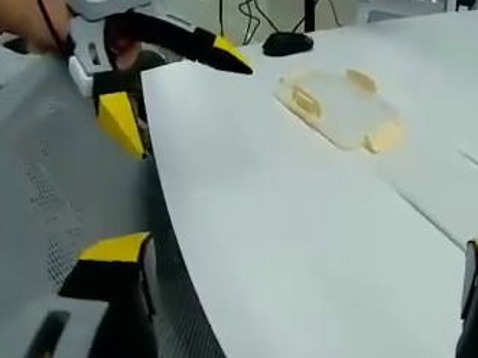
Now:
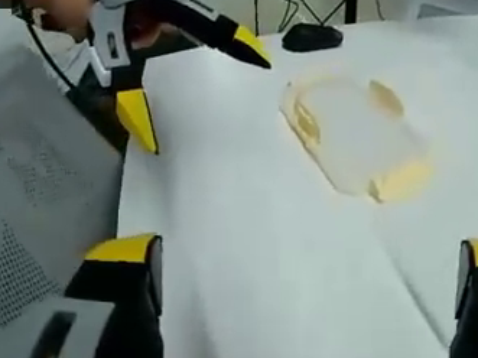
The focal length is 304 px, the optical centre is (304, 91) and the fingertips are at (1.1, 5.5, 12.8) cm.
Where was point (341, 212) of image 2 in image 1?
[347, 162]
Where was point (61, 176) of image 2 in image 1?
[95, 172]
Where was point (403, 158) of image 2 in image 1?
[385, 123]
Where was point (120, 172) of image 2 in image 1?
[150, 163]
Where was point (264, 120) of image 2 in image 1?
[262, 108]
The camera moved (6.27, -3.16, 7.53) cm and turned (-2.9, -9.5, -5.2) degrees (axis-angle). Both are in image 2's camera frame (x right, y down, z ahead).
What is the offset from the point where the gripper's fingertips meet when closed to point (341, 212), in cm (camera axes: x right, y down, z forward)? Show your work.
Match in image 1: (347, 162)
Lens distortion: too large to triangulate
Depth by eye: about 23.4 cm
Right of the camera: about 3.0 cm
Down from the camera: about 10.0 cm
From the fingertips = (right, down, depth) - fingertips = (3.0, 10.0, 23.4) - (1.1, 5.5, 12.8) = (1.9, 4.5, 10.6) cm
Between the fingers? no
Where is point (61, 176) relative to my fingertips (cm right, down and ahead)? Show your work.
Match in image 1: (95, 172)
Lens distortion: too large to triangulate
Depth by eye: about 18.9 cm
Right of the camera: about -20.6 cm
Down from the camera: about 7.2 cm
From the fingertips = (right, down, depth) - fingertips = (-20.6, 7.2, 18.9) - (1.1, 5.5, 12.8) = (-21.7, 1.7, 6.1) cm
Between the fingers? no
